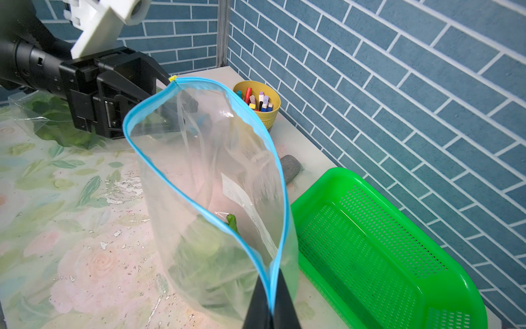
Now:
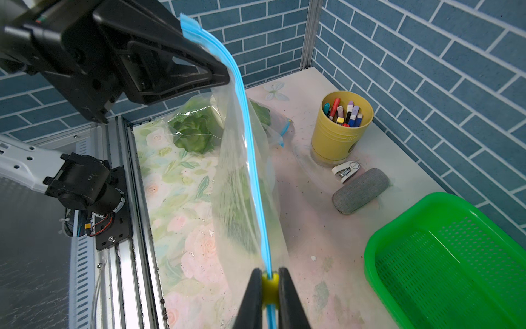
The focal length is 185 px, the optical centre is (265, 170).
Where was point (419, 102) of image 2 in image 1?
[316, 97]
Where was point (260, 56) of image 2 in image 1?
[168, 46]
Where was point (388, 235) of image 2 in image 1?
[300, 207]
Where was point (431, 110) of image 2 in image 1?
[325, 104]
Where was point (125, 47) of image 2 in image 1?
moved
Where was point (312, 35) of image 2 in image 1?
[224, 34]
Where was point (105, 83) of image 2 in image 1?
moved
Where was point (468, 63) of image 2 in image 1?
[343, 65]
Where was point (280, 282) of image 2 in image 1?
on the gripper
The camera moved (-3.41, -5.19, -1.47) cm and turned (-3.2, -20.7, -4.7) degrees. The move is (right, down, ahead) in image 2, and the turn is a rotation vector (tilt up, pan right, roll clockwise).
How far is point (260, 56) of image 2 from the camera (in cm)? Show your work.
Match in image 1: (168, 46)
Lens distortion: small, but non-square pixels can throw off triangulation
Estimated depth: about 68.9 cm
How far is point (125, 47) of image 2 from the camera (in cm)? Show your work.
Match in image 1: it moved, so can't triangulate
Estimated depth: about 11.9 cm
